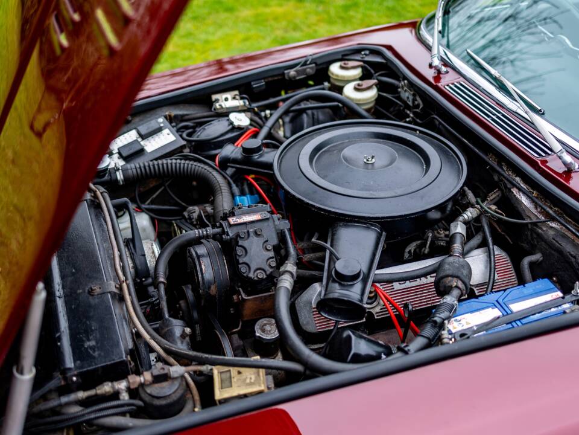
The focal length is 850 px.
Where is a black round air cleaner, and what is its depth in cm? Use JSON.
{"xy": [366, 196], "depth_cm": 180.2}
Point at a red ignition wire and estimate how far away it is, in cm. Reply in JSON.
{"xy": [389, 310], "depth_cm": 172.2}
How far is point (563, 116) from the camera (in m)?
1.927
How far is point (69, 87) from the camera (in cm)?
141.8
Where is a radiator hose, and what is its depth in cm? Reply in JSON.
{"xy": [180, 172], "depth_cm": 207.7}
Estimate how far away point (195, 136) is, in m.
2.237
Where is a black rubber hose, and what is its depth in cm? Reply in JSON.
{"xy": [171, 346], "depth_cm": 159.9}
